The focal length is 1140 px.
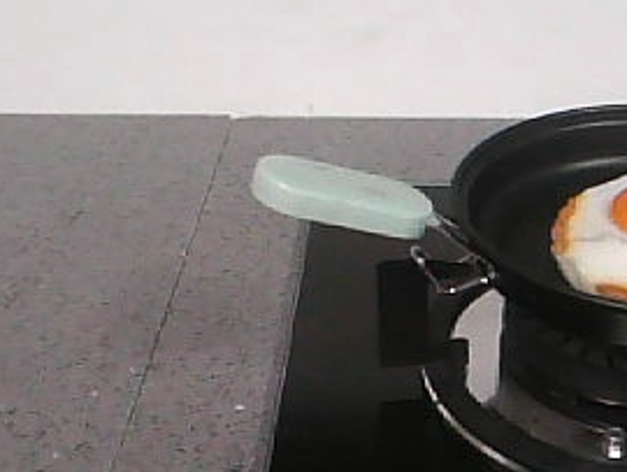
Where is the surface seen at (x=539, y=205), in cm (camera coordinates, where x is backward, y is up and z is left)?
(-48.0, 1.3, -9.6)

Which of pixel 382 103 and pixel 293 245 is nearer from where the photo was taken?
pixel 293 245

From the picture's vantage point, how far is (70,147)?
0.692m

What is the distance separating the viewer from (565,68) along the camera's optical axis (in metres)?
0.693

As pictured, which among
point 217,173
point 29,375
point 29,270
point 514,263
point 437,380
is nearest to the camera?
point 514,263

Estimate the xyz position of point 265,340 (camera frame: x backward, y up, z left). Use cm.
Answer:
(-51.1, -4.7, 2.1)

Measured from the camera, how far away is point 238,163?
66.7cm

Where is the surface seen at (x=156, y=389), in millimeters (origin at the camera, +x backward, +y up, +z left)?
(-483, -65, 66)

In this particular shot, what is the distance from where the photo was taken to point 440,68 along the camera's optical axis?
2.296ft

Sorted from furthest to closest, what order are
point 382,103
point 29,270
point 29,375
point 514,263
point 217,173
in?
point 382,103 → point 217,173 → point 29,270 → point 29,375 → point 514,263

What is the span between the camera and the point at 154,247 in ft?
1.921

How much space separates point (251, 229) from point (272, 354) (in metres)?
0.113

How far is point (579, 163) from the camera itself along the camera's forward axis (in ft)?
1.632

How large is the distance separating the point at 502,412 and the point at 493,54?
31.5 centimetres

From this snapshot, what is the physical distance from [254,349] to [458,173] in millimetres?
123

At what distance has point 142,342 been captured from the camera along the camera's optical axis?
1.682ft

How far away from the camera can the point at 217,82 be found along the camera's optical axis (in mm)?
716

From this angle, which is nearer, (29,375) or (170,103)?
(29,375)

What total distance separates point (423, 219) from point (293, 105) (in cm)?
33.8

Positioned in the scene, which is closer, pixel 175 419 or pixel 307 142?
pixel 175 419

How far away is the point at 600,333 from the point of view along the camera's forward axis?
373mm

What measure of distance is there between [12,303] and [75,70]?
0.219m

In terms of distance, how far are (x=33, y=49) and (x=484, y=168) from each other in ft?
1.169
